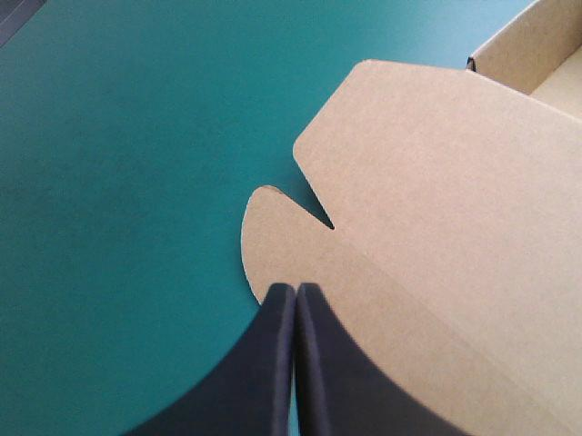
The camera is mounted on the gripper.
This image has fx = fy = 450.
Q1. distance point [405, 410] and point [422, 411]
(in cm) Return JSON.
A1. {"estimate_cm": 0.3}

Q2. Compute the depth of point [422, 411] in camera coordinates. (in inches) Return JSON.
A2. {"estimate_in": 2.6}

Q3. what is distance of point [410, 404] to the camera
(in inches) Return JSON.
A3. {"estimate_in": 2.7}

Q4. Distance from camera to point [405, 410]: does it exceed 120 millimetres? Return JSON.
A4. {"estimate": false}

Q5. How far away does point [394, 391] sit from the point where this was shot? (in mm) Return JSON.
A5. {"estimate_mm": 72}

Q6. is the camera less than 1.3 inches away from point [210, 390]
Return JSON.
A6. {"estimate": false}

